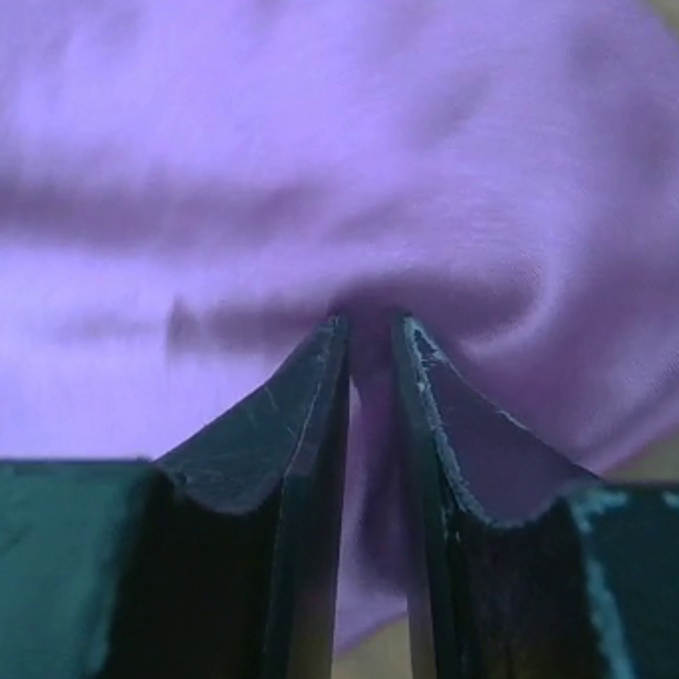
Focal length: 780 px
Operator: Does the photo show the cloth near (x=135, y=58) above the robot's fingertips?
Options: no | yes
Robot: yes
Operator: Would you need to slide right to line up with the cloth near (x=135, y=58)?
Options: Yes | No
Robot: No
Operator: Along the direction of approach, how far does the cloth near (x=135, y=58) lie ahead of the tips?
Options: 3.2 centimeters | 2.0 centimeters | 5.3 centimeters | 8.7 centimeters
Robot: 5.3 centimeters
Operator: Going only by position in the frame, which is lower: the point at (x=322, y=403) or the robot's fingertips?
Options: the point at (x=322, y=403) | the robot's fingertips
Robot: the point at (x=322, y=403)
